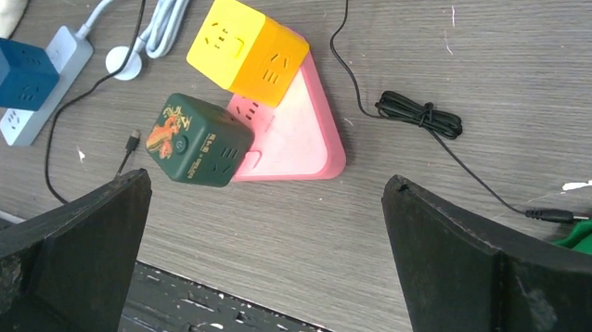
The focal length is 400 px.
<question>Would panning the wrist camera slightly left bring the white power strip at x=68, y=51 nearer the image centre?</question>
<answer>yes</answer>
<question>Facing the camera, which way do I nudge the blue block at x=13, y=70 so it gets nearer the yellow cube adapter at x=249, y=52, my right or left?</question>
<answer>left</answer>
<question>If a robot told to pick up whichever of the yellow cube adapter at x=249, y=52 or the white power strip at x=68, y=51 is on the right grabbed the wrong one, which did it grab?</question>
<answer>the white power strip</answer>
<question>Suppose a robot must pull the blue block at x=13, y=70, not push it, so it ends up further off-centre in the image. Which side of the blue block at x=13, y=70 should the gripper hold, right or left?</question>
<answer>left</answer>
<question>Would a depth camera at this viewpoint give the blue block at x=13, y=70 a greater depth reading than the yellow cube adapter at x=249, y=52?</question>
<answer>yes</answer>
